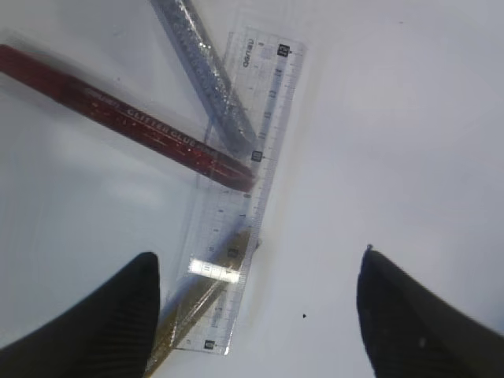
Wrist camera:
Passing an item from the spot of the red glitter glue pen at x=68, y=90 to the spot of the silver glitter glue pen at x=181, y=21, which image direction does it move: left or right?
Right.
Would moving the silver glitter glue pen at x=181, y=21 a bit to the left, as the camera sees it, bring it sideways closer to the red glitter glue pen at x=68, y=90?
Yes.
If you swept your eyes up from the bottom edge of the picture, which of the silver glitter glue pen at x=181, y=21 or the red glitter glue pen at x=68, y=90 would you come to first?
The red glitter glue pen.
